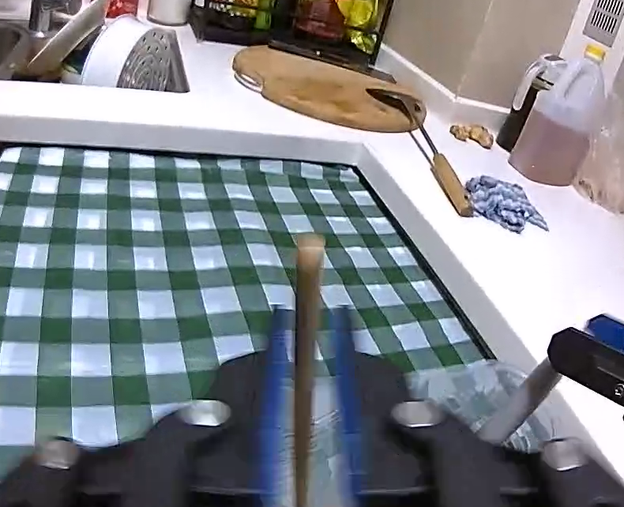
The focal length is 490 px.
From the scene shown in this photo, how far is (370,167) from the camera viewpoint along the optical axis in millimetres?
648

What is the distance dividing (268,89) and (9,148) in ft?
1.263

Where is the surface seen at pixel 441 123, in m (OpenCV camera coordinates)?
(0.233, -0.230, 0.830)

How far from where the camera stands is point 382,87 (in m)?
0.840

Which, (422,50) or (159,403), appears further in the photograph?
(422,50)

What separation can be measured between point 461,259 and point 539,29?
1.826 feet

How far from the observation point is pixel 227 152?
610 millimetres

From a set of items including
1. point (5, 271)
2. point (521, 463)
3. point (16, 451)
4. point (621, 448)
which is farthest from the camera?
point (5, 271)

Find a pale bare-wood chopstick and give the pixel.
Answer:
(309, 339)

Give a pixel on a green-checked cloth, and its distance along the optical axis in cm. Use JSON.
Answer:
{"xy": [122, 252], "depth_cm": 43.5}

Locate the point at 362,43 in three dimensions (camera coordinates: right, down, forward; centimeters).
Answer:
(11.1, -46.0, 99.3)

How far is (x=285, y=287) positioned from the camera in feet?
1.506

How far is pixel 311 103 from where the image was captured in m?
0.690

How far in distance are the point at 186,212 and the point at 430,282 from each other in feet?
0.921

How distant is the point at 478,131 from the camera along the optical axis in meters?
0.803

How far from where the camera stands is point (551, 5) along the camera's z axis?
725 millimetres

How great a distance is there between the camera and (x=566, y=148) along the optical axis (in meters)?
0.707

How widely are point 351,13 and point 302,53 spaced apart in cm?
18.2
